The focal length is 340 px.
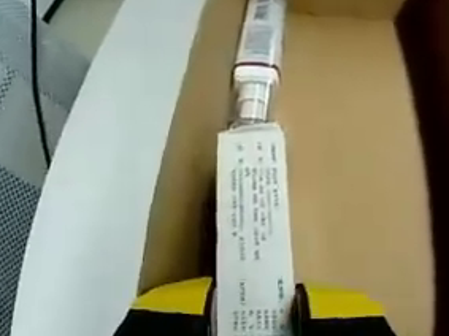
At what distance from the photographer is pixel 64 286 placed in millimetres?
187

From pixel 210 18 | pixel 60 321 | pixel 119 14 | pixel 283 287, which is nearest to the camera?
pixel 283 287

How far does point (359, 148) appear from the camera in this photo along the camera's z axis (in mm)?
192

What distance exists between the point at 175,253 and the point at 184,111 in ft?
0.176

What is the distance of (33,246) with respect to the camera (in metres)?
0.200

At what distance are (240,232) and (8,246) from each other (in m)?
0.201

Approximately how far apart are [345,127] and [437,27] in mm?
99

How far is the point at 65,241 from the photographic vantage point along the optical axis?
0.199 metres

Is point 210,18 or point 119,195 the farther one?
point 119,195

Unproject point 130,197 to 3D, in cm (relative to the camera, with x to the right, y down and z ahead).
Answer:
(-5.9, 1.9, 20.6)

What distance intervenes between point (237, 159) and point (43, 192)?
0.163 metres

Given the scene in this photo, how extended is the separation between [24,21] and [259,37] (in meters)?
0.184

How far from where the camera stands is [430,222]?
16.5 centimetres

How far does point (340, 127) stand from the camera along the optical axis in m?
0.199

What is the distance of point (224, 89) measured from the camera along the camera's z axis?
0.184m

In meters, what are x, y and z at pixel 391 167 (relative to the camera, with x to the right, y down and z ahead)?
(0.099, 0.002, 0.183)

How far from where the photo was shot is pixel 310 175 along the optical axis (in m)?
0.190

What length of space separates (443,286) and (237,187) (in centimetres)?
13.2

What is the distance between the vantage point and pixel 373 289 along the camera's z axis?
15.8 centimetres

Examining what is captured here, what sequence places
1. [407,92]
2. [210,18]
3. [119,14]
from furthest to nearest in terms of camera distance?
[119,14] → [407,92] → [210,18]

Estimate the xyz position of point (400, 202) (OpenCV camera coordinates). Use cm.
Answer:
(10.0, 2.2, 17.4)

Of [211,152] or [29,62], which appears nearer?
[211,152]

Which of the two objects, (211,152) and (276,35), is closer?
(211,152)
